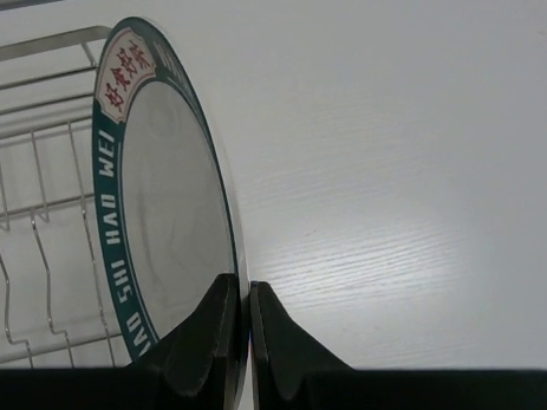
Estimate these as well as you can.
please estimate depth for the spot at pixel (47, 85) The depth is 15.5 inches.
From the camera, how far is the spot at pixel (128, 155)? It's 9.1 inches away.
How far into the scene is the spot at pixel (419, 248), counting from the camera? 15.2 inches.
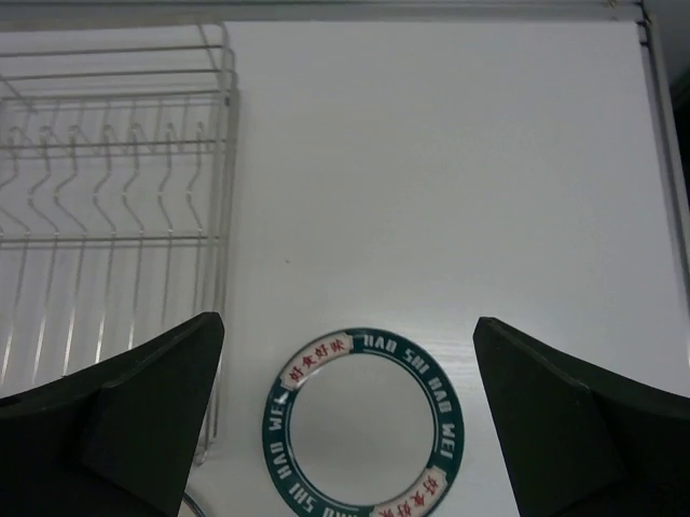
please estimate depth for the spot at pixel (498, 472) The depth is 14.8 inches.
From the camera, how far is the spot at pixel (396, 469)? It's 14.9 inches away.
How far into the scene is the spot at pixel (339, 387), counting from the camera? 15.7 inches.
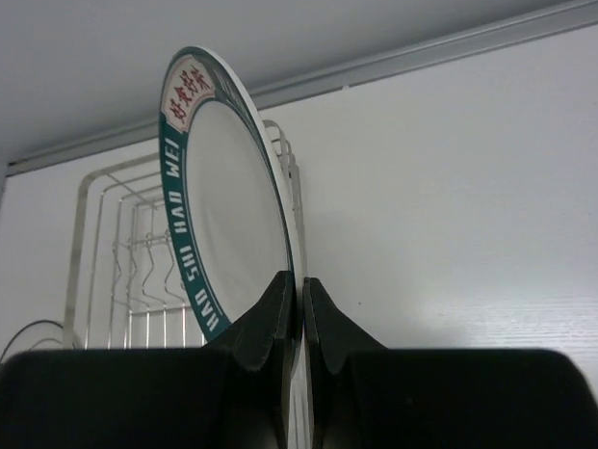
please estimate depth for the spot at pixel (17, 314) The depth is 26.0 inches.
From the camera, how far is the spot at pixel (55, 212)? It's 27.6 inches away.
How far into the scene is the spot at pixel (349, 201), counting from the camera? 19.5 inches.
